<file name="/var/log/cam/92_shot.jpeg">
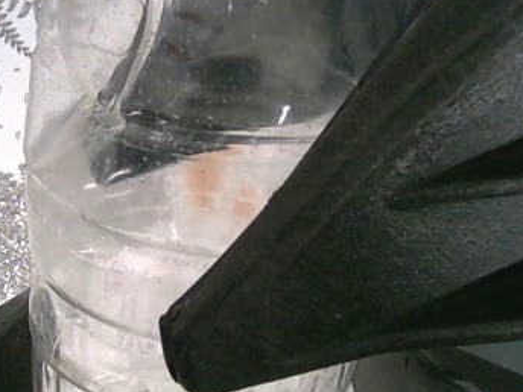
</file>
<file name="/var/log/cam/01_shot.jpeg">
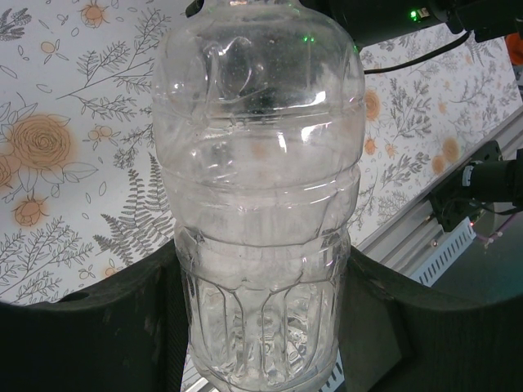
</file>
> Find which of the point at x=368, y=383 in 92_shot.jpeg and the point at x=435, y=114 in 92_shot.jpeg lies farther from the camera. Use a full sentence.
Between the point at x=435, y=114 in 92_shot.jpeg and the point at x=368, y=383 in 92_shot.jpeg, the one that lies farther from the camera is the point at x=368, y=383 in 92_shot.jpeg.
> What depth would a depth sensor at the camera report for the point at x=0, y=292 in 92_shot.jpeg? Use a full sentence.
The point at x=0, y=292 in 92_shot.jpeg has a depth from the camera of 283 millimeters.
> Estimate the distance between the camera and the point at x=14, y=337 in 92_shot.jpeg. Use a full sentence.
As far as I can tell, the point at x=14, y=337 in 92_shot.jpeg is 113 millimeters from the camera.
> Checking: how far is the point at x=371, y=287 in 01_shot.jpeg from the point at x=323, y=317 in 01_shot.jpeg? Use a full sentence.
The actual distance between the point at x=371, y=287 in 01_shot.jpeg and the point at x=323, y=317 in 01_shot.jpeg is close to 28 millimeters.
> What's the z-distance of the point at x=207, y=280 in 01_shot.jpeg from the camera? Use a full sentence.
The point at x=207, y=280 in 01_shot.jpeg lies at roughly 95 millimeters from the camera.
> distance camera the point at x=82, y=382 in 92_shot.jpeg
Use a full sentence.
The point at x=82, y=382 in 92_shot.jpeg appears at a camera distance of 112 millimeters.
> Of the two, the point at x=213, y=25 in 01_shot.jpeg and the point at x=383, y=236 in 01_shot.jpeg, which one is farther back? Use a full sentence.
Depth comparison of the point at x=213, y=25 in 01_shot.jpeg and the point at x=383, y=236 in 01_shot.jpeg: the farther is the point at x=383, y=236 in 01_shot.jpeg.
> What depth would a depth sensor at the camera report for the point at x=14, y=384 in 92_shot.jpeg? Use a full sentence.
From where the picture was taken, the point at x=14, y=384 in 92_shot.jpeg is about 112 millimeters away.
